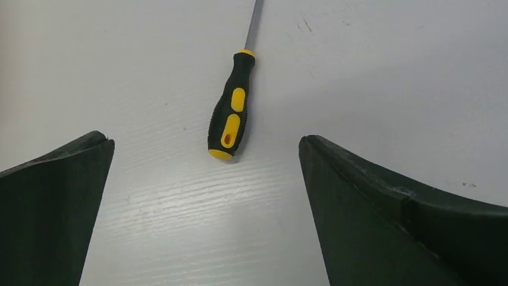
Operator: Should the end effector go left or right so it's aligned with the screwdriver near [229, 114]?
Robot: Right.
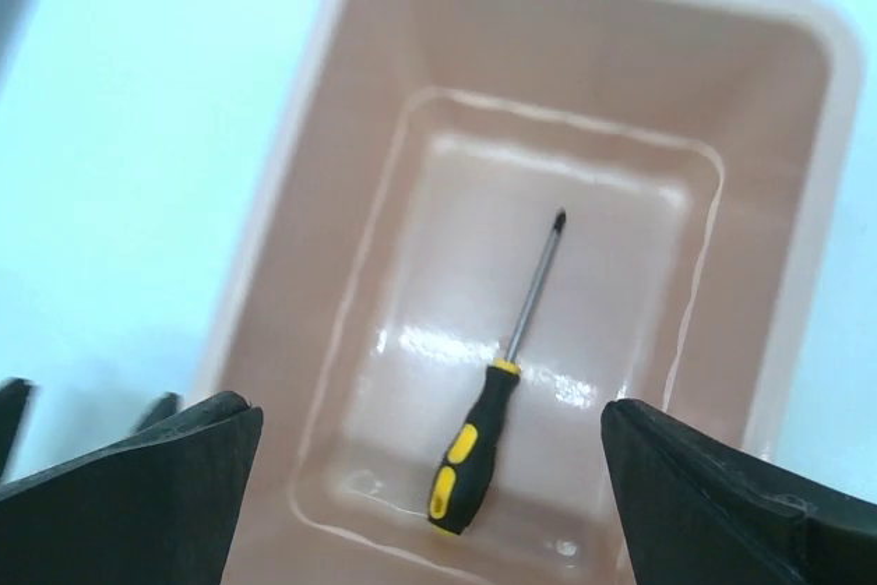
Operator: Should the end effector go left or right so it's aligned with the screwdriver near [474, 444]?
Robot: Right.
